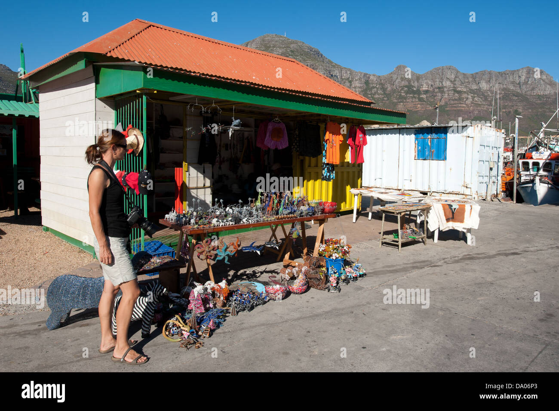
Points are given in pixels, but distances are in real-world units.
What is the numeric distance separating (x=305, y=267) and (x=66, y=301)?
10.5ft

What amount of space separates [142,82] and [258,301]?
3464 millimetres

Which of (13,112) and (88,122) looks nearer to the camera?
(88,122)

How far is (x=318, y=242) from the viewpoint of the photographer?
685 cm

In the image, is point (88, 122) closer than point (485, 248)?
Yes

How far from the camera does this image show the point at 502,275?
688cm

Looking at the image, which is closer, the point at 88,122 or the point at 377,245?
the point at 88,122

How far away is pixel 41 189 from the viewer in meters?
9.13

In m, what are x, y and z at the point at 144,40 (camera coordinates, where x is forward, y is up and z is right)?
(8.02, 3.30, -2.70)

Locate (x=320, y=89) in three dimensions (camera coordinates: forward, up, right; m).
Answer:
(10.67, 3.08, 1.08)

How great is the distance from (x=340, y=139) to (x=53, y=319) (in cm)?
809

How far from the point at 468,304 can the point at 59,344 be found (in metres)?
5.04

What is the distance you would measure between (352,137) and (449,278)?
18.4ft

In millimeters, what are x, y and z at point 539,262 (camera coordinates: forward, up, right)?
(7734, -1103, 5021)

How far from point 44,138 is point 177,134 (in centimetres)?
304

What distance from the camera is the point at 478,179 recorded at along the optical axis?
17.2 metres

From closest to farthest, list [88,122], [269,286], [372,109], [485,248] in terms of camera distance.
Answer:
1. [269,286]
2. [88,122]
3. [485,248]
4. [372,109]

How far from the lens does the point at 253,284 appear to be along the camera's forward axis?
578 centimetres

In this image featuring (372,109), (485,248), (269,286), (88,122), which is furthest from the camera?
(372,109)

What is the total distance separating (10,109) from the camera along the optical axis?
1013 cm

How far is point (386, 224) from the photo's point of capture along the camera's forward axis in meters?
11.6

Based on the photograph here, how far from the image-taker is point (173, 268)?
5062mm

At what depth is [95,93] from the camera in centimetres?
671
